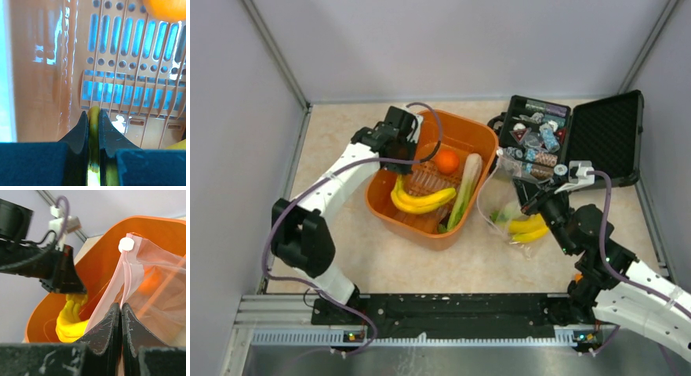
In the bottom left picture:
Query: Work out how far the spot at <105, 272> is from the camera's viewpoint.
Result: 0.546 m.
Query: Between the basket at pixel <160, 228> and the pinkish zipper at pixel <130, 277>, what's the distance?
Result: 0.299 m.
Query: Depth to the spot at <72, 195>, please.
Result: 0.840 m.
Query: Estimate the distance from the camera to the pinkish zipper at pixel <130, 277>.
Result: 0.168 m.
